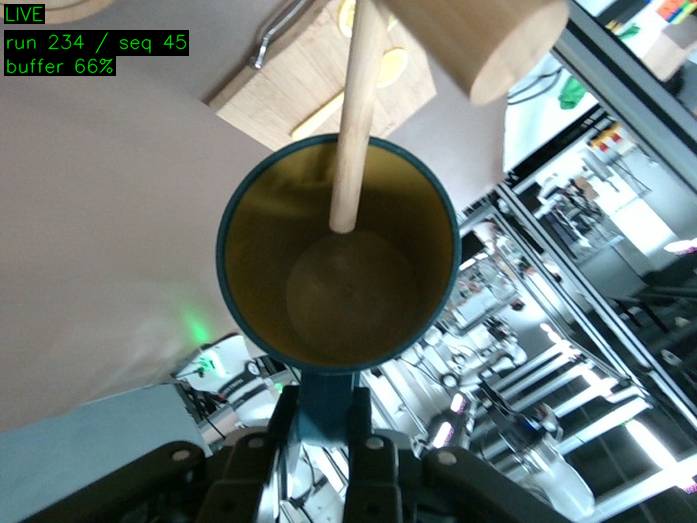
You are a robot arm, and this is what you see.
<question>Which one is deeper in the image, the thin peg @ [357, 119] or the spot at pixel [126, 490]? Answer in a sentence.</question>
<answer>It's the thin peg @ [357, 119].</answer>
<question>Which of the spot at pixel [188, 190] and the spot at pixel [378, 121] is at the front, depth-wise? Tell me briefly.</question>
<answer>The spot at pixel [188, 190], I think.</answer>
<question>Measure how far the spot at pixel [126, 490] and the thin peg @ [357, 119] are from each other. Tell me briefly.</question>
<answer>roughly 0.113 m</answer>
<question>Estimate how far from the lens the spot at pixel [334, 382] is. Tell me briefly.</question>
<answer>0.142 m from the camera.</answer>
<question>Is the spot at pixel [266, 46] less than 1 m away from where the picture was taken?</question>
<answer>Yes.</answer>
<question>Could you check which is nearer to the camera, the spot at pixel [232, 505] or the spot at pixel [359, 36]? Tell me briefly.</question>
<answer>Should be the spot at pixel [232, 505].</answer>
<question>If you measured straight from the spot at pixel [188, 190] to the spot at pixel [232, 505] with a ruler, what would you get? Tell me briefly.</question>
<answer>0.516 m or so.</answer>
